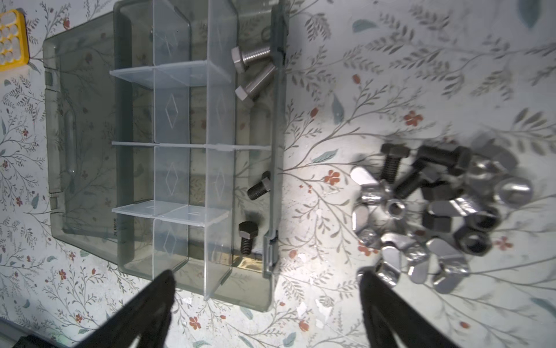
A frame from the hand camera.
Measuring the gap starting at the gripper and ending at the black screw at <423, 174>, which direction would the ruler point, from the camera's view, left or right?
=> right
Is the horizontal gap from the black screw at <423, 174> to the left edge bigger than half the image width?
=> yes
